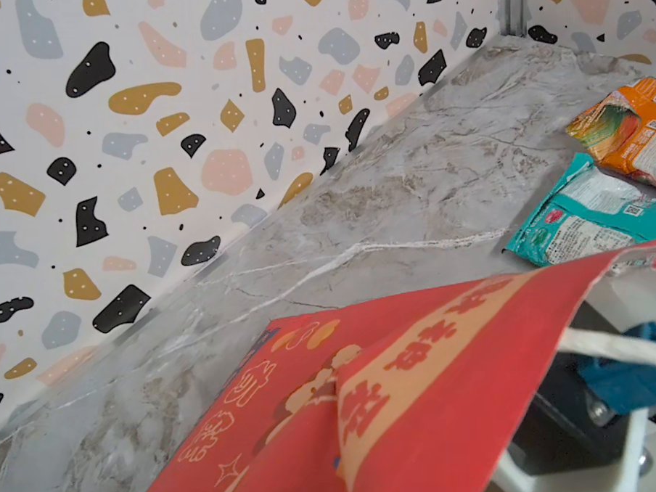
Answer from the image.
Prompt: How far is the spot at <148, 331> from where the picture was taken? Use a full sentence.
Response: The estimated depth of the spot at <148, 331> from the camera is 490 millimetres.

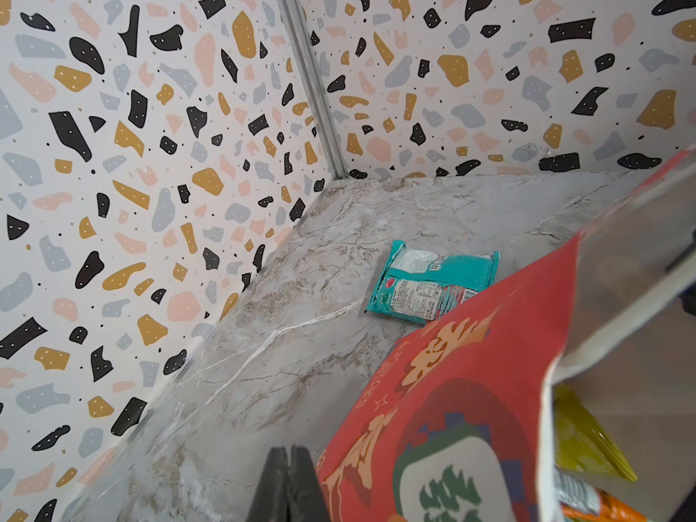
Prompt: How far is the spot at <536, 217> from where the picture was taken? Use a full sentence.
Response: The estimated depth of the spot at <536, 217> from the camera is 551 millimetres.

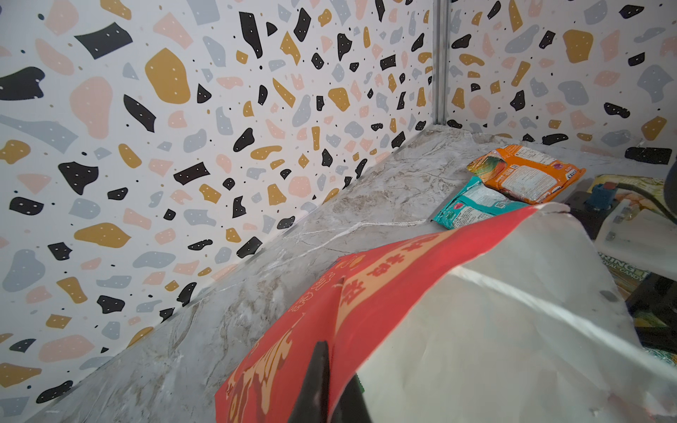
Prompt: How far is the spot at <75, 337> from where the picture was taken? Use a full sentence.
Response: The estimated depth of the spot at <75, 337> from the camera is 395 millimetres.

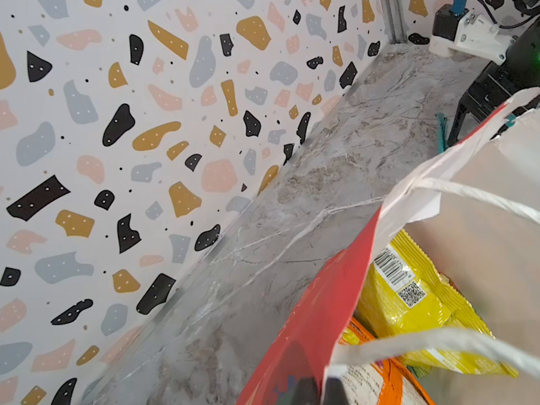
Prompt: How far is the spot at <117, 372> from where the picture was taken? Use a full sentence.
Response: The estimated depth of the spot at <117, 372> from the camera is 499 millimetres.

